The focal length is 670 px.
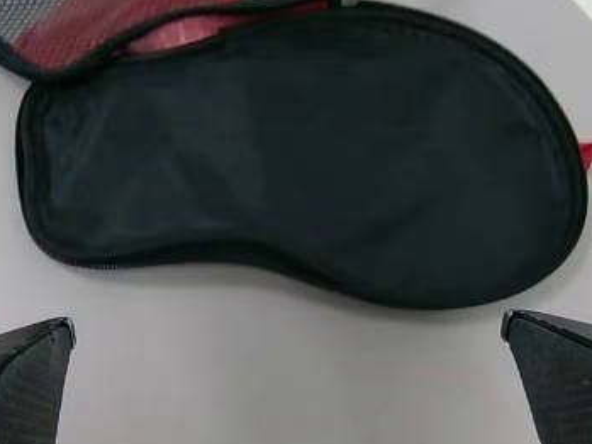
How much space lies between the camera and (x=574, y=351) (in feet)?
0.294

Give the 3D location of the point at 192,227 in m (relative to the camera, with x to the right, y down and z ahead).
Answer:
(-0.044, 0.003, 0.280)

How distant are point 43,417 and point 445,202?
0.843 feet

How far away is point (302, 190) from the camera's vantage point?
305 millimetres

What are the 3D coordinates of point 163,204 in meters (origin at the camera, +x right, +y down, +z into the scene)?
(-0.056, -0.007, 0.283)

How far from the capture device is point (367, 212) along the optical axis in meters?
0.306

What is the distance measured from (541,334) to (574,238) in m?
0.240

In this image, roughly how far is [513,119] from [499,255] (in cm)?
8.2

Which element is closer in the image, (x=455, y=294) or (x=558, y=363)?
(x=558, y=363)

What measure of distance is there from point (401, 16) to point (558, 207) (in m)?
0.129

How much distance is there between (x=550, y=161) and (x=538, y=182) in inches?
0.57

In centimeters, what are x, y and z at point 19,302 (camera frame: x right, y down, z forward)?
(-10.8, 3.1, 25.1)

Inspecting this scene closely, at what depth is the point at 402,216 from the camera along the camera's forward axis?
1.016ft

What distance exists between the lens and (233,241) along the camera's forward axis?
0.913ft

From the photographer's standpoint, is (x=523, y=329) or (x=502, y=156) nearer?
(x=523, y=329)

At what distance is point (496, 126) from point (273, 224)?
0.431 feet

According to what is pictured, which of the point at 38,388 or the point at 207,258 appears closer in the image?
the point at 38,388

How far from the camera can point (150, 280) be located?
269mm

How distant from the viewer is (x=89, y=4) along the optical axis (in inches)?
12.99

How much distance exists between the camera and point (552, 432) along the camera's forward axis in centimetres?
9.5

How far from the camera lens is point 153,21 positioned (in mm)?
321
